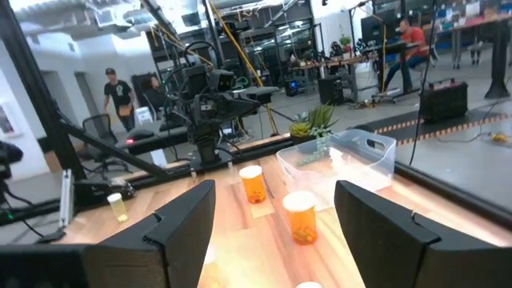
**Estimate the distance from the fingertips to the round white cap at <299, 200>.**
27.8 cm.

